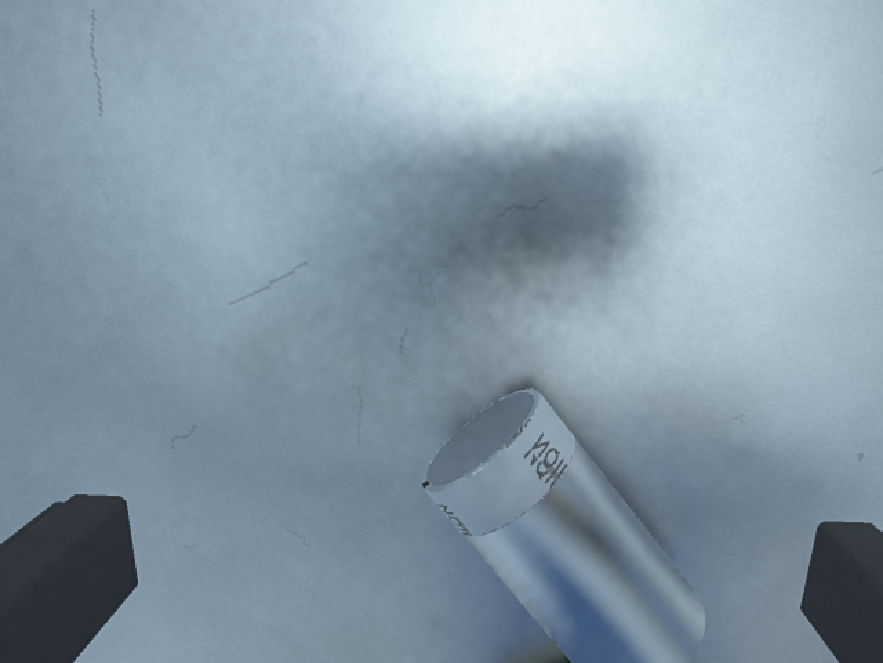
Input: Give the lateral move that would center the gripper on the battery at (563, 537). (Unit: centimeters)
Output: 1.5 centimeters right.
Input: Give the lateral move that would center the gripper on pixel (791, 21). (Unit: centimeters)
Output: 5.1 centimeters right.
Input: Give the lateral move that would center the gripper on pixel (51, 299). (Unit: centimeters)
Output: 8.3 centimeters left.
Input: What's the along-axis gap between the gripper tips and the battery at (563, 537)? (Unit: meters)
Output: Approximately 0.009 meters.
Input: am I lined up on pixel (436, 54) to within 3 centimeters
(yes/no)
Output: No.
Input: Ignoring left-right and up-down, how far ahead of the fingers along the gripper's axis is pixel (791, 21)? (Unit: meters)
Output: Approximately 0.033 meters.
